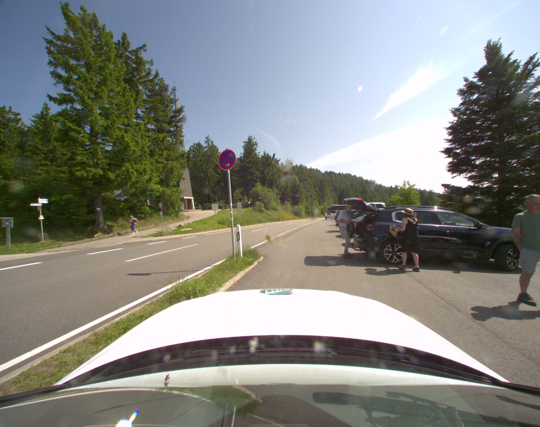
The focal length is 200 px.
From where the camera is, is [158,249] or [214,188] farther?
[214,188]

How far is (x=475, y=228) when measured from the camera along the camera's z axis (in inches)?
212

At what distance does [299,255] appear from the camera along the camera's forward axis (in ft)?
23.1

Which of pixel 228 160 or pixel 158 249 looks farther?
pixel 158 249

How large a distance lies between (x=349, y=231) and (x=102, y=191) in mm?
19379

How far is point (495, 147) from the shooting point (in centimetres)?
1127

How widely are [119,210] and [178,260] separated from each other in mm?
18185

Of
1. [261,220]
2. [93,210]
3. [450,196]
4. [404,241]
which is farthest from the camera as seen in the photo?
[261,220]

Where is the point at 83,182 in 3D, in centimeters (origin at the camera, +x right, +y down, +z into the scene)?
(-1433, -224, 1524)

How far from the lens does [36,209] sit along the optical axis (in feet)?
52.9

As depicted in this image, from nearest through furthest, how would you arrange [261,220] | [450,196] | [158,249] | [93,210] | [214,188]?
1. [158,249]
2. [450,196]
3. [93,210]
4. [261,220]
5. [214,188]

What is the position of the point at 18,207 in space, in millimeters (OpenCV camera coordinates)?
(-21150, -351, 16749)

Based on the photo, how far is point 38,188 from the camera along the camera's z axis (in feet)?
61.0

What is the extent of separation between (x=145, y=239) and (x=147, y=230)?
6.18 meters

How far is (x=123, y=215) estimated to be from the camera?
68.2ft

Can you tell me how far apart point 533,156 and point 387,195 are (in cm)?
2522

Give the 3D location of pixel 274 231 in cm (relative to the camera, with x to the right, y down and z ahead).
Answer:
(4, 161, 1698)

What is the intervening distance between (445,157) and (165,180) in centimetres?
2909

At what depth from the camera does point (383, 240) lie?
5.98 m

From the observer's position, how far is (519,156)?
10.8 m

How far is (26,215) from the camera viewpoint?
15.8 m

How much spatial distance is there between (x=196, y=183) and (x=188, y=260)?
62.7 m
